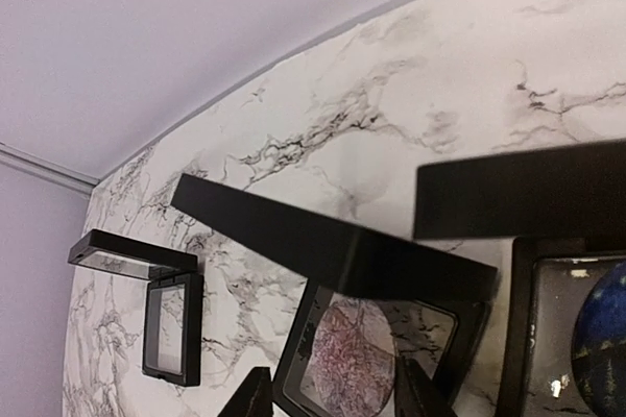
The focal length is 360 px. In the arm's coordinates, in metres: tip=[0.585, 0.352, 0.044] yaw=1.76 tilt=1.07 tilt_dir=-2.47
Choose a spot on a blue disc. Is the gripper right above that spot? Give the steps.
Blue disc: pixel (620, 335)
Spot straight below the gripper: (357, 379)
Gap right in the image ≈ 0.076 m
Gap up in the image ≈ 0.004 m
Image right, in the arm's axes = (cos(yaw), sin(yaw)) = (cos(1.76), sin(1.76)) = (-0.188, 0.982)
Image up, in the arm's axes = (-sin(yaw), cos(yaw)) = (-0.982, -0.188)
Move = gap right * image right + gap up * image up = 0.076 * (-0.188, 0.982) + 0.004 * (-0.982, -0.188) = (-0.018, 0.074) m
New position = tip + move = (0.585, 0.352) + (-0.018, 0.074) = (0.567, 0.426) m
Distance to move = sqrt((-0.018)^2 + 0.074^2) = 0.076 m
Lined up (within 0.02 m)? 0.076 >= 0.02, so no
